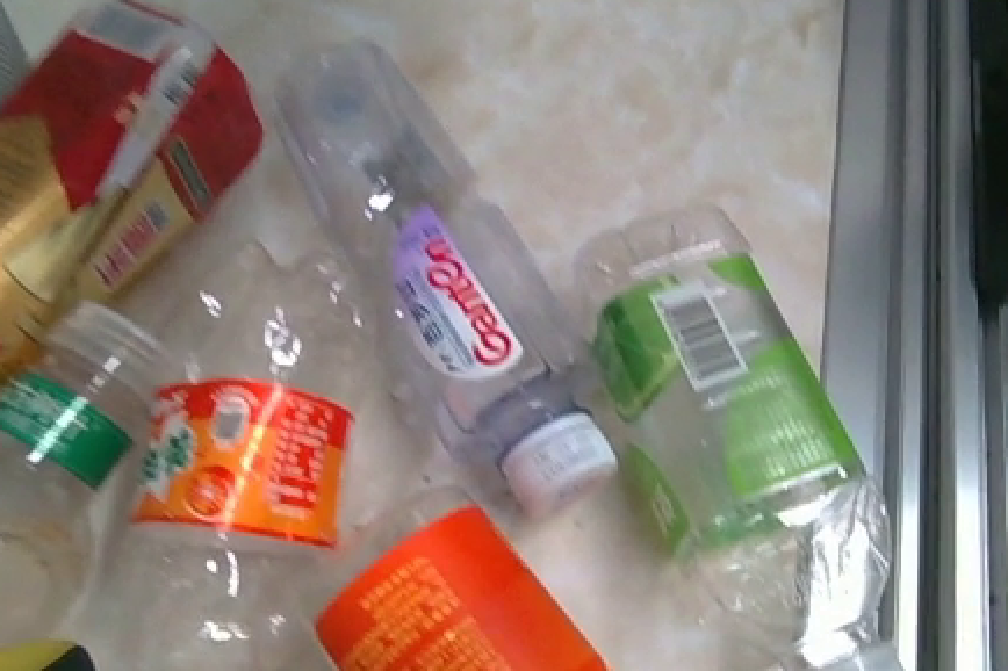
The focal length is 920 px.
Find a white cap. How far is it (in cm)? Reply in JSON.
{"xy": [567, 458], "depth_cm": 26.6}
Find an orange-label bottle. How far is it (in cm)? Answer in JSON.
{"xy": [463, 658], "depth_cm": 22.0}
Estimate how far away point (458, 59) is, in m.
0.40
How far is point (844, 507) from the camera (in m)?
0.26
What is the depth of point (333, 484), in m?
0.27
